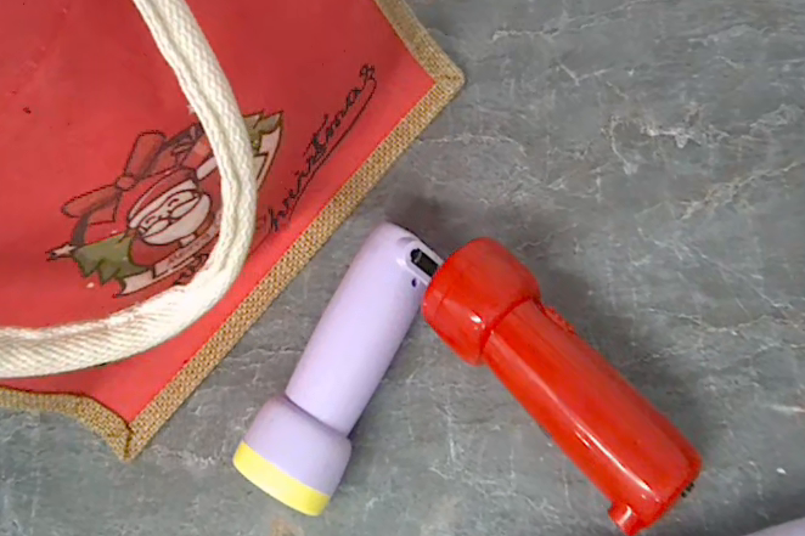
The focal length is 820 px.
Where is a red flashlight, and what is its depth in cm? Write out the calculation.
Location: (480, 303)
Edge pixels: (528, 412), (593, 350)
Apparent span = √((593 − 528)² + (412 − 350)²) = 90 px
Real span ≈ 3.4 cm
Distance = focal length × real span / apparent span = 820 × 3.4 / 90 = 31.0 cm
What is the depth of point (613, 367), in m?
0.343
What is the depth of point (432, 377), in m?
0.372
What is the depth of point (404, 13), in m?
0.386
